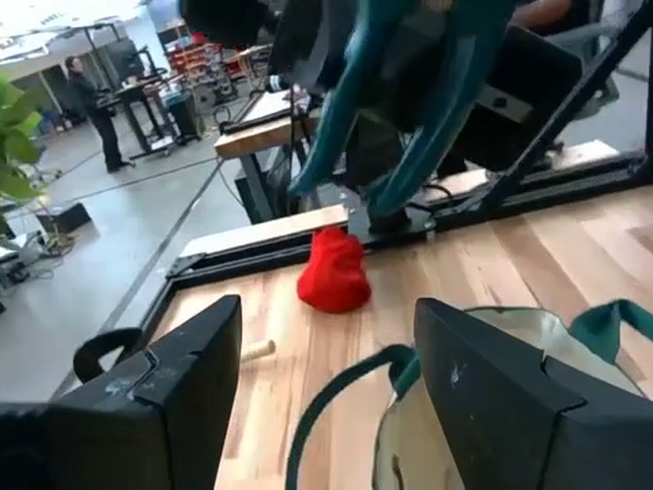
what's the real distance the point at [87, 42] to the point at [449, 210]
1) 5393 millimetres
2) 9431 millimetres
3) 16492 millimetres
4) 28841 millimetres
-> 1)
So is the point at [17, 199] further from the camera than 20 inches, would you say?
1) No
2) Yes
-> 1)
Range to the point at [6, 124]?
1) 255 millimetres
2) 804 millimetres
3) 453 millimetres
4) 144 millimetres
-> 1)
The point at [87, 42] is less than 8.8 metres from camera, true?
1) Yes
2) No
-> 1)
